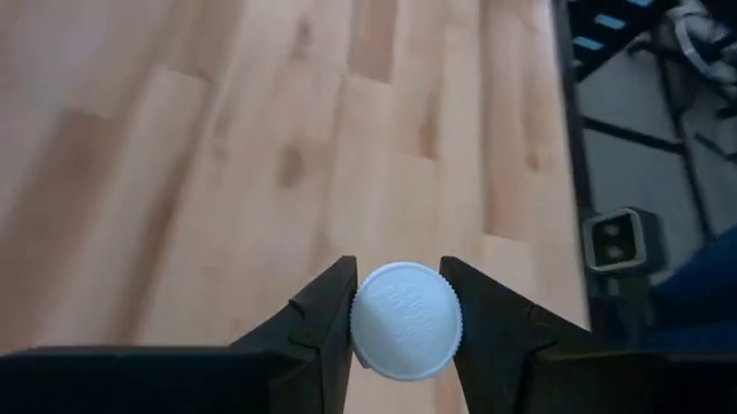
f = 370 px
The distance of the surface at <518, 85> from the small white-capped bottle at <405, 320> is about 354 mm.
The camera sees the small white-capped bottle at <405, 320> at a depth of 84 mm.
Between the surface at <302, 46> and the surface at <548, 101>, the one more in the foreground is the surface at <302, 46>.
Measured from the camera, the surface at <681, 238> is 1531 mm away.
